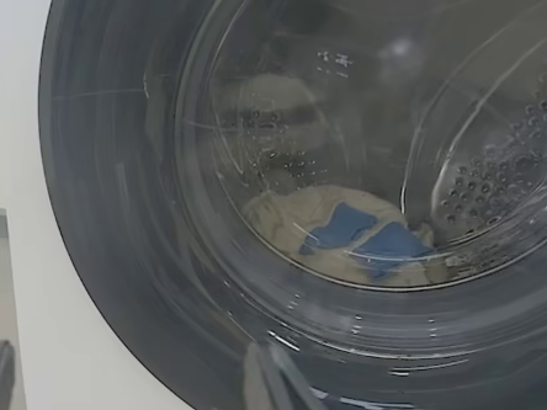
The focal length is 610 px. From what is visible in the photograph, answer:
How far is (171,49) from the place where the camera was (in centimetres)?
40.7

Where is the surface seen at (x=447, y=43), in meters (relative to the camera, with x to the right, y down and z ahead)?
(0.103, -0.097, 0.413)

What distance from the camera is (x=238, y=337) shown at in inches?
17.81

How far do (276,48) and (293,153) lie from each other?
3.05 inches

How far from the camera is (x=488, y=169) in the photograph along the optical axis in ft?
1.453

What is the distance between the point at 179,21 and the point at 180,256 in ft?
0.543

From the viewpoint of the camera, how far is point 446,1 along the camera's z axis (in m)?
0.399

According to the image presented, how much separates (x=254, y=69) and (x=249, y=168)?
2.87 inches

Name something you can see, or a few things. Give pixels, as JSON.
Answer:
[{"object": "clothes", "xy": [348, 237]}]

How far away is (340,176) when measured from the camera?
1.537ft

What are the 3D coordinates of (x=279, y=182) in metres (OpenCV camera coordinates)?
(0.003, -0.015, 0.471)

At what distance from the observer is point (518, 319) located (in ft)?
1.455

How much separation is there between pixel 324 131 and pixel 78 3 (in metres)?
0.191

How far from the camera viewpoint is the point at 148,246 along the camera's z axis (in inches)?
17.29

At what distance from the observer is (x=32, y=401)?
548 millimetres
